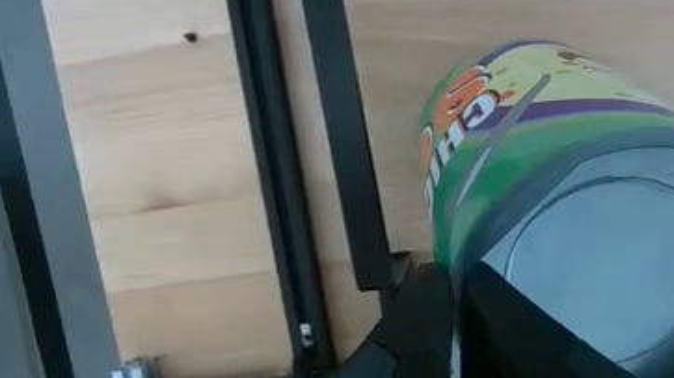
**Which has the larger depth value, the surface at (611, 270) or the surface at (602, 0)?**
The surface at (602, 0).

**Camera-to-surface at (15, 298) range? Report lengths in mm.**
About 1350 millimeters.

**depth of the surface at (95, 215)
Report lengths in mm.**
About 387 millimeters.

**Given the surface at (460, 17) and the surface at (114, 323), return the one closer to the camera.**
The surface at (460, 17).

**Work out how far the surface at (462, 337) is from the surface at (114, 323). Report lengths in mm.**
About 351 millimeters.

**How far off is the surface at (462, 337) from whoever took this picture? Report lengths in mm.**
About 88 millimeters.

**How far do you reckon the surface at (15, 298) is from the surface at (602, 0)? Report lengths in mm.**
About 1429 millimeters.

